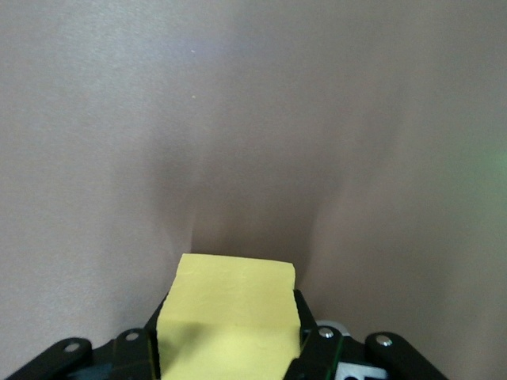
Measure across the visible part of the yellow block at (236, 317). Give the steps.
True size ≈ 5.3 cm
Endpoints: (159, 317), (298, 317)
Size in pixels = 298 - 159 = 139 px
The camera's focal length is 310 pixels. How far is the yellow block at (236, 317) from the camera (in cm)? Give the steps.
Depth = focal length · true size / size in pixels = 310 · 5.3 / 139 = 11.8 cm
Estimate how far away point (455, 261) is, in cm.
22.9
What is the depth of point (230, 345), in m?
0.115
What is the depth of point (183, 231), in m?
0.179
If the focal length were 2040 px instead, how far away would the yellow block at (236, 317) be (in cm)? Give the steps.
Depth = focal length · true size / size in pixels = 2040 · 5.3 / 139 = 77.8 cm
